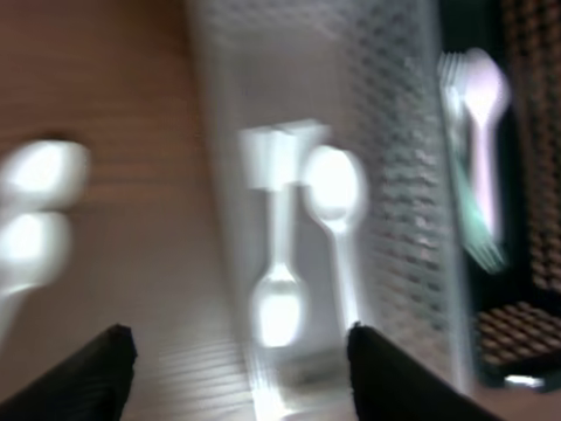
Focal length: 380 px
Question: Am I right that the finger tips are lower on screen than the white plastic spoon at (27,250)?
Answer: Yes

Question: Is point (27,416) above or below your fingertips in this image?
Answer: Below

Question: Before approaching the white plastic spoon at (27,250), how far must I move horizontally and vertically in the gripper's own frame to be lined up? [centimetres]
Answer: Left by 14.6 centimetres, then down by 6.9 centimetres

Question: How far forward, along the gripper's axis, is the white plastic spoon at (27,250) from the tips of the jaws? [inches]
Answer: About 6.1 inches

